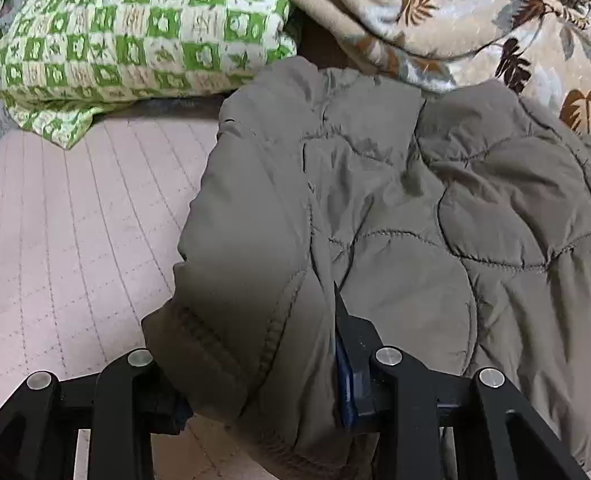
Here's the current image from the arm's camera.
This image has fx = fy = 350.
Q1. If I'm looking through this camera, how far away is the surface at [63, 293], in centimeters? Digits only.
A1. 25.5

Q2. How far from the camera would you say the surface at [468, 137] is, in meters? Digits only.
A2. 0.192

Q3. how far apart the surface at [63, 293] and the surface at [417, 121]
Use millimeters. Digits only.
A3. 314

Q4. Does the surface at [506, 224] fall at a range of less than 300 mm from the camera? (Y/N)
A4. Y.

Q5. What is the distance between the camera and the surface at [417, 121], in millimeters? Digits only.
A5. 217

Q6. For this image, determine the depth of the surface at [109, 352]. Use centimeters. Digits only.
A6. 22.2

